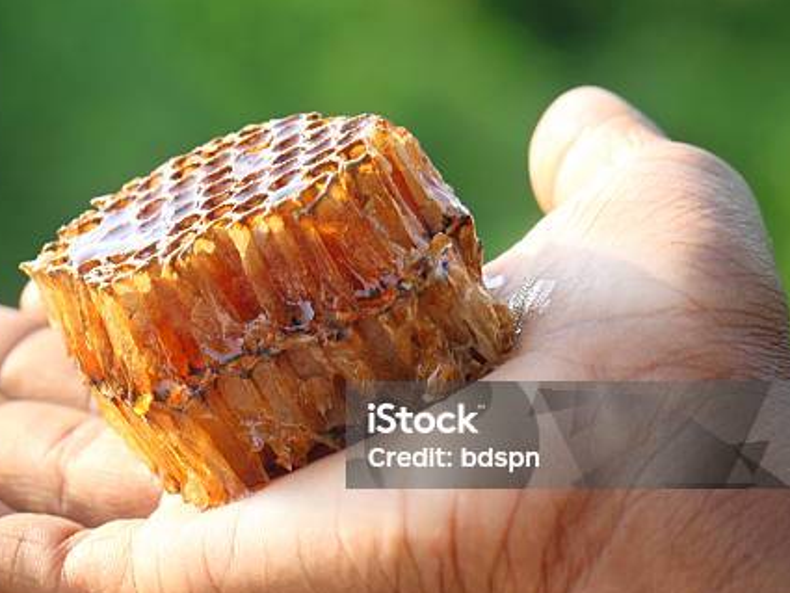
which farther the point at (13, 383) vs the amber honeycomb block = point at (13, 383)
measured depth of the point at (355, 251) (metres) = 0.342
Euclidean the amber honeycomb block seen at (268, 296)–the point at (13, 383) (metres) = 0.115
